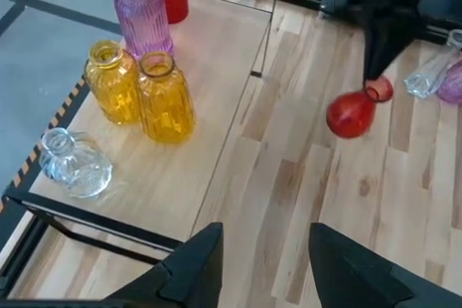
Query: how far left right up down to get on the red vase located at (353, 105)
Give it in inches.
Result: right by 5.7 inches, up by 0.1 inches
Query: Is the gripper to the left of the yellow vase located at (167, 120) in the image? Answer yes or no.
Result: no
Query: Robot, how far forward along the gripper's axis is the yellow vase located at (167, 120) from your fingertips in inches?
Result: 10.9 inches
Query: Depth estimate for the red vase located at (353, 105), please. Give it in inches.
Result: 17.7 inches
